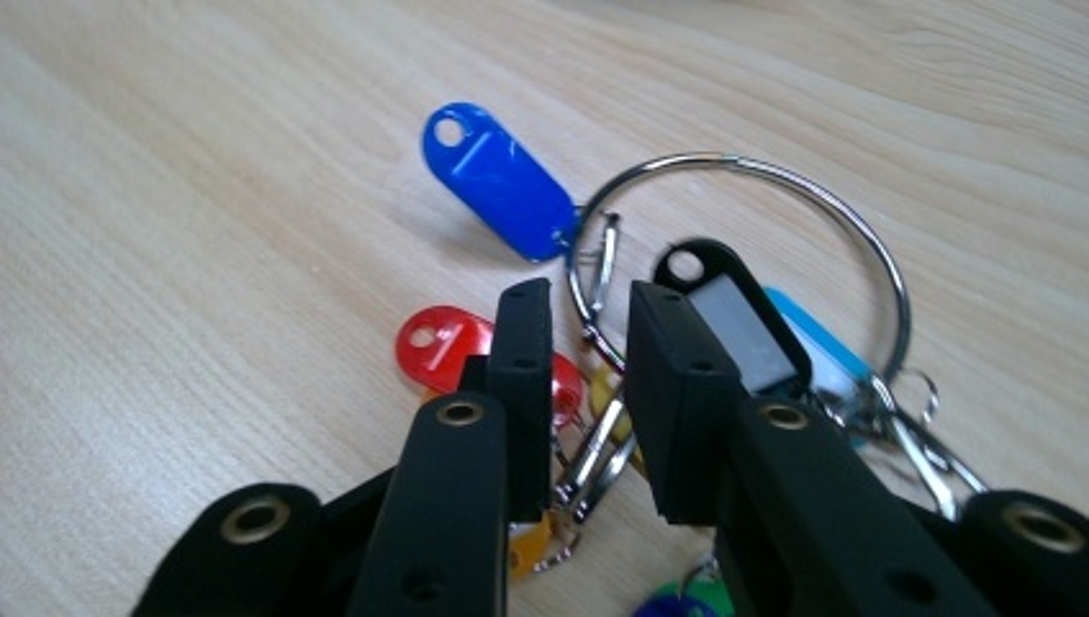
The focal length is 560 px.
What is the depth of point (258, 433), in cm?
12.7
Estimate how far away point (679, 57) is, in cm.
18.3
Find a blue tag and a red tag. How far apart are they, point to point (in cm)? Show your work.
Blue tag: at (486, 168), depth ≈ 13.5 cm
Red tag: at (443, 335), depth ≈ 13.3 cm
Gap across the image ≈ 4.2 cm
Depth gap = 13.5 − 13.3 = 0.2 cm
Straight-line distance = √(gap across the image² + depth gap²) = √(4.2² + 0.2²) = 4.2 cm
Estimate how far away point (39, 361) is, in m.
0.13
